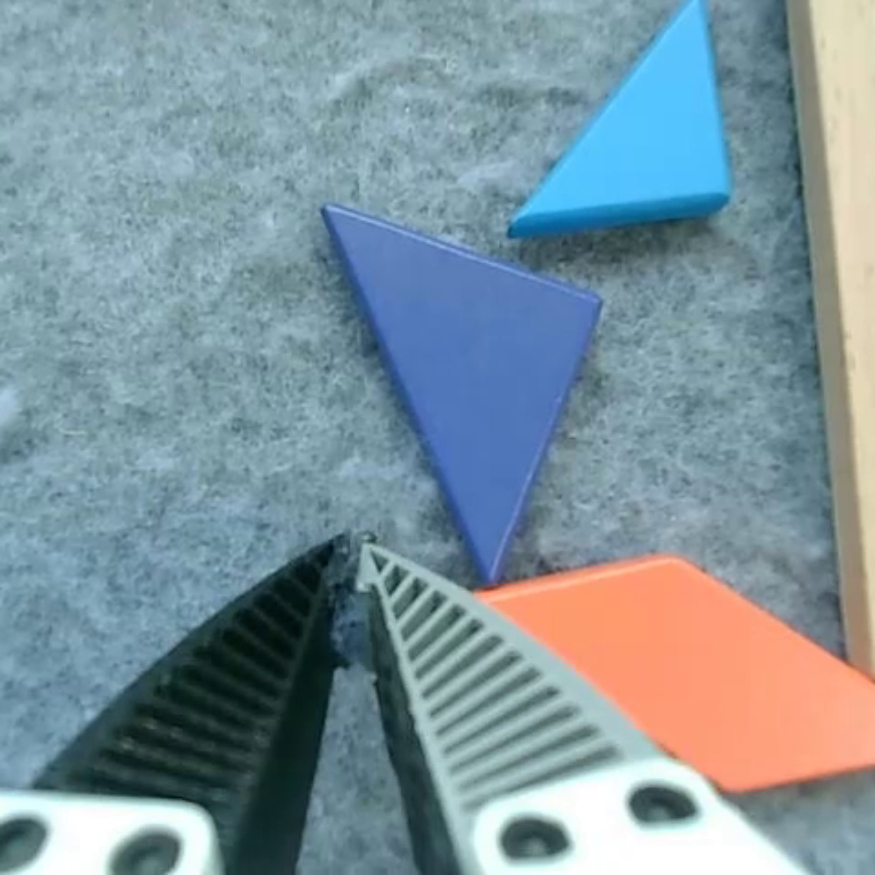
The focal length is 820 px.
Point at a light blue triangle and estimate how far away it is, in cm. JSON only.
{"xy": [648, 137], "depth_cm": 12.7}
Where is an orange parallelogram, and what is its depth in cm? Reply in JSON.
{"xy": [711, 666], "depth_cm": 11.9}
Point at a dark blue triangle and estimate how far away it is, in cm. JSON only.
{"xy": [474, 356], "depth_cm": 12.6}
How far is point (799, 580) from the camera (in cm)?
12.9
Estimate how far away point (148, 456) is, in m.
0.140
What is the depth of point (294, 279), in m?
0.140
